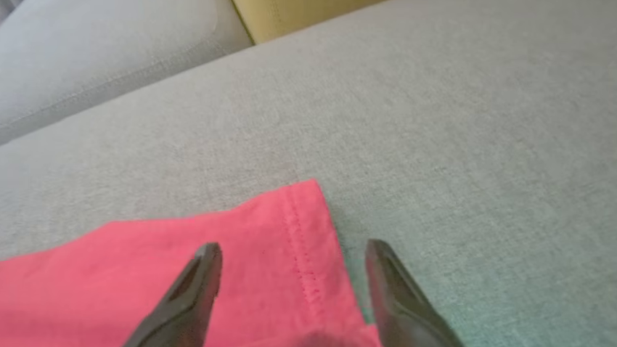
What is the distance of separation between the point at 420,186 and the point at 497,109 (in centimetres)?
6.9

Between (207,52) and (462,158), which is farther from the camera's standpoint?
(207,52)

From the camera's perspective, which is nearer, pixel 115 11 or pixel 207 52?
pixel 207 52

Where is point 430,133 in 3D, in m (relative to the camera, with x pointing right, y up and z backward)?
(0.063, 0.020, -0.196)

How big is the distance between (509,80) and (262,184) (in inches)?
6.07

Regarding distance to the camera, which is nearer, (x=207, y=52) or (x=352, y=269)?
(x=352, y=269)

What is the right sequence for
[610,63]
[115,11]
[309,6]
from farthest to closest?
[115,11] > [309,6] > [610,63]

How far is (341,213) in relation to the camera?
0.167 m

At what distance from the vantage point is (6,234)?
8.00 inches

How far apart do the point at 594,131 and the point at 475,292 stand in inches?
4.25

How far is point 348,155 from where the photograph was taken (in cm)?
19.5

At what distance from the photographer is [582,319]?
0.387 feet

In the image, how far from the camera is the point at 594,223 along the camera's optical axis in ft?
0.468

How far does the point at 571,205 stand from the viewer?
151mm

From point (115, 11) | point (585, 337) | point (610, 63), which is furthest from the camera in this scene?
point (115, 11)

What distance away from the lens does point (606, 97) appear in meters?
0.195

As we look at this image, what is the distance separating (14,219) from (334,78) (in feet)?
0.754

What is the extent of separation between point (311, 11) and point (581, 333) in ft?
1.406

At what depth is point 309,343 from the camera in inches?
4.18

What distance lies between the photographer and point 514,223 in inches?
5.84

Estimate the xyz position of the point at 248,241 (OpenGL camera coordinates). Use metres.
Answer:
(-0.024, -0.027, -0.142)

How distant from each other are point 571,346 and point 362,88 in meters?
0.176

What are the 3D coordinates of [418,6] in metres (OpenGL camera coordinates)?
(0.096, 0.146, -0.342)
